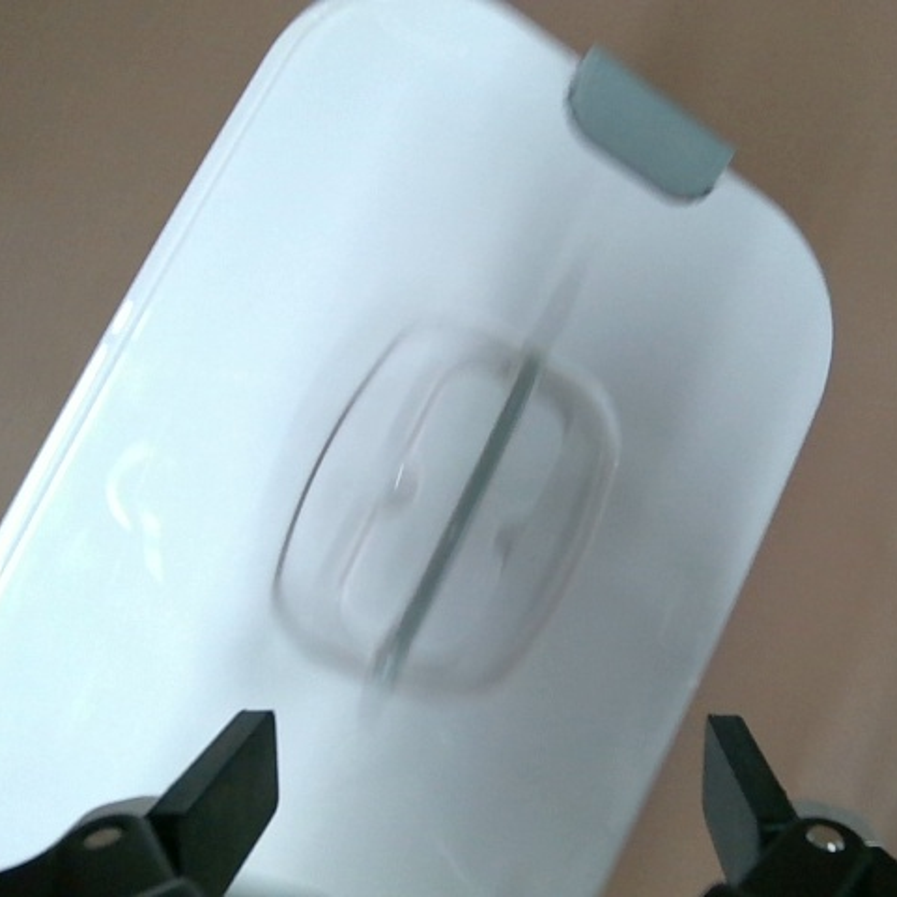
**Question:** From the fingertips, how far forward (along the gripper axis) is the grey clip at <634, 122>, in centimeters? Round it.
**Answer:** 12 centimeters

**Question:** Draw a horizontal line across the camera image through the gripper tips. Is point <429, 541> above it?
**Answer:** Yes

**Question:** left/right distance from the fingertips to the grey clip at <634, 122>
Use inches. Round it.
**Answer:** Right by 2 inches

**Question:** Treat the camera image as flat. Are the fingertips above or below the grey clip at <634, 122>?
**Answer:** Below

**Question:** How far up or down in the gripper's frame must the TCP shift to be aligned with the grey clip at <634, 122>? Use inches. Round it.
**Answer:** Up by 7 inches

